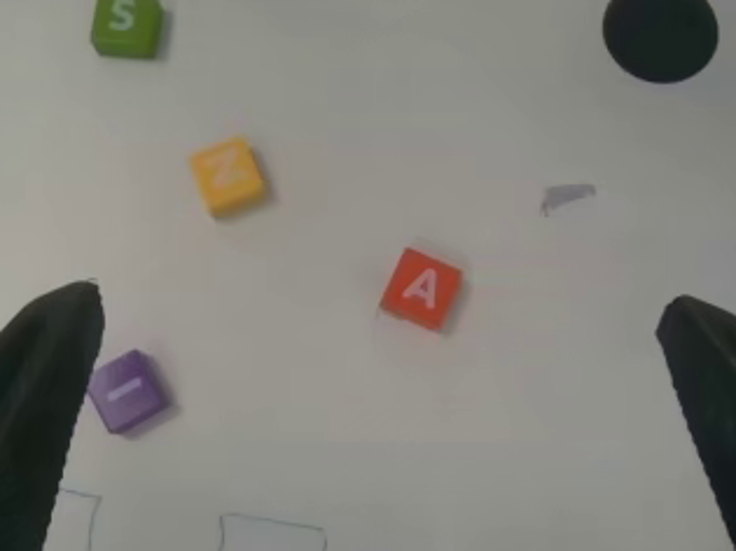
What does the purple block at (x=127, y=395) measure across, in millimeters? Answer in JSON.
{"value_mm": 31}
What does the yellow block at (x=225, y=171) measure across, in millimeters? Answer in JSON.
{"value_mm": 29}
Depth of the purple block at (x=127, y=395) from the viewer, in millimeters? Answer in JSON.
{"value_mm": 353}
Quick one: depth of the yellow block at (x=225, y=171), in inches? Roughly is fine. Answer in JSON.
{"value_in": 14}
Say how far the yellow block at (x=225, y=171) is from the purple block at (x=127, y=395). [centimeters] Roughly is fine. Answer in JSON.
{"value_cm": 12}
